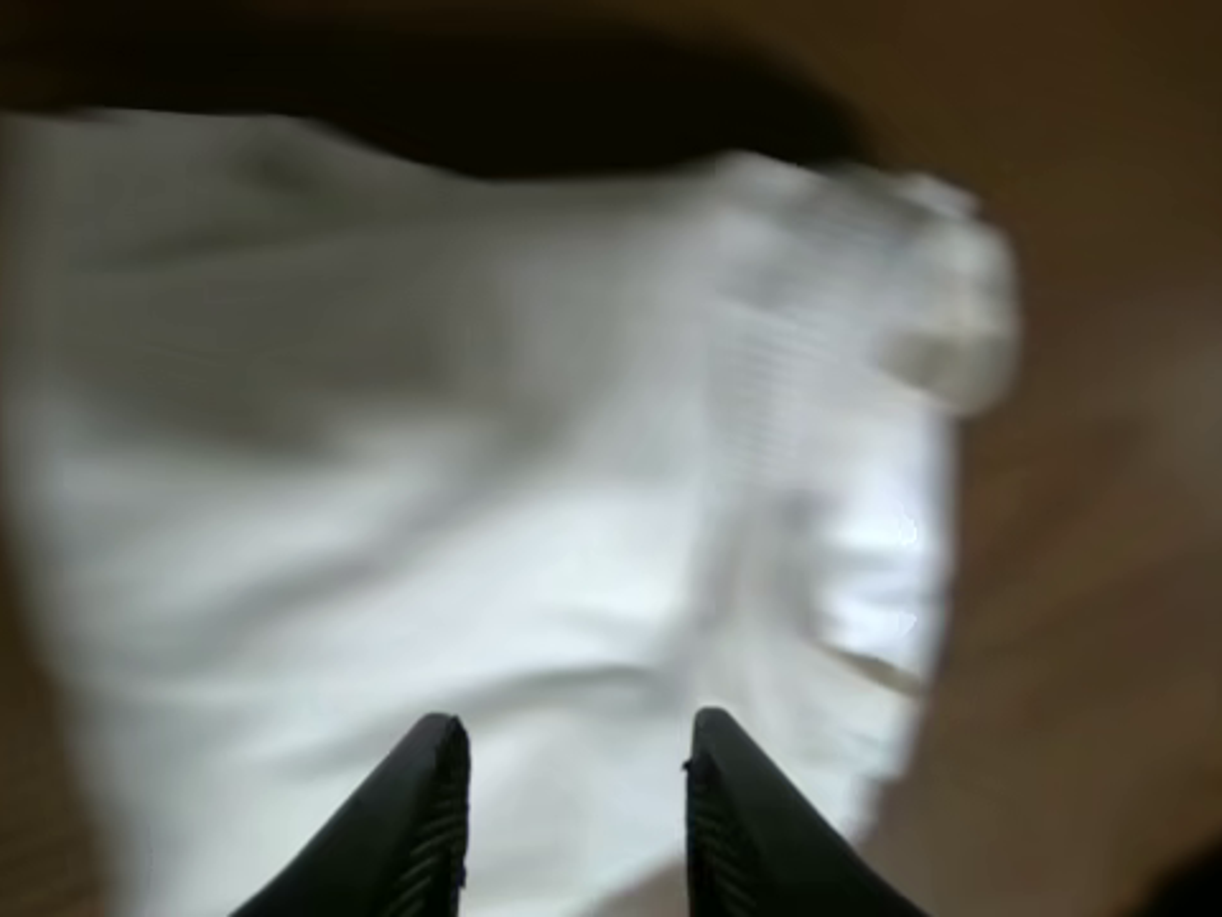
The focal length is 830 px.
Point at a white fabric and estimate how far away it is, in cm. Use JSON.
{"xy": [477, 449], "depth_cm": 20.7}
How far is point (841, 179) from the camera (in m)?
0.216
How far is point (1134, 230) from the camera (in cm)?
24.3
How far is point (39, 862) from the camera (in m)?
0.203
